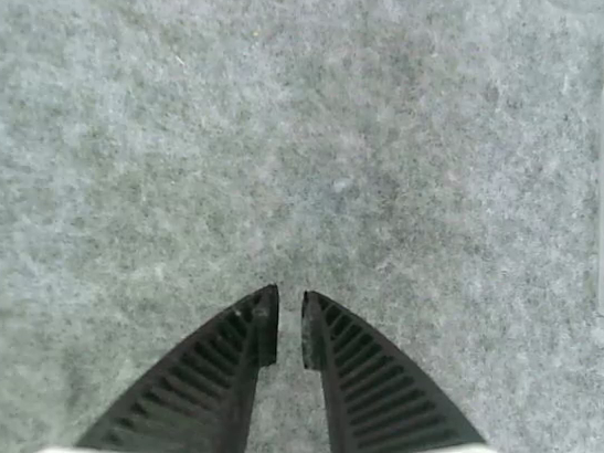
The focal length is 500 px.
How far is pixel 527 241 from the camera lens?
16.8 cm

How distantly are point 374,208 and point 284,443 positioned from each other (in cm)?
7.3

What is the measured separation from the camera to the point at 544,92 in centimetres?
17.5

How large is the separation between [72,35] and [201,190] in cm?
5.3

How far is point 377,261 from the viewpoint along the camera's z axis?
152mm

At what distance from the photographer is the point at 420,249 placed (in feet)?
0.514

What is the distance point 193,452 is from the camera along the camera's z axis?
0.077 metres

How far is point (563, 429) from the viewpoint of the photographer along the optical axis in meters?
0.164

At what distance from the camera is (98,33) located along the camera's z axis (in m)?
0.138

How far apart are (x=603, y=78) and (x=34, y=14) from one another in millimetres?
191

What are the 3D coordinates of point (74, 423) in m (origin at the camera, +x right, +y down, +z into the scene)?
(-0.056, 0.048, 0.126)

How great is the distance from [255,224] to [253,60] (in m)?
0.049

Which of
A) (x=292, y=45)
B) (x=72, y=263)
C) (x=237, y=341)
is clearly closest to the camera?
(x=237, y=341)

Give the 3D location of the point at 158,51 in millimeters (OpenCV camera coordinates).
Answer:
(-40, -49, 142)

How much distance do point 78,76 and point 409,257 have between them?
4.21 inches

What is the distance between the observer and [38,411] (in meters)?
0.125

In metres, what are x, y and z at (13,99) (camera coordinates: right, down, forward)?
(-0.073, -0.032, 0.131)

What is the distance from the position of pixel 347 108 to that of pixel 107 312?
90 millimetres

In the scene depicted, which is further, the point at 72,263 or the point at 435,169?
the point at 435,169

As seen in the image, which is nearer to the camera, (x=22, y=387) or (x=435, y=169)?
(x=22, y=387)

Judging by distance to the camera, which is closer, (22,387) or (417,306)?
(22,387)

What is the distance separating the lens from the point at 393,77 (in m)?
0.160

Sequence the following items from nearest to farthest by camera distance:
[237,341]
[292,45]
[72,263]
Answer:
[237,341] < [72,263] < [292,45]
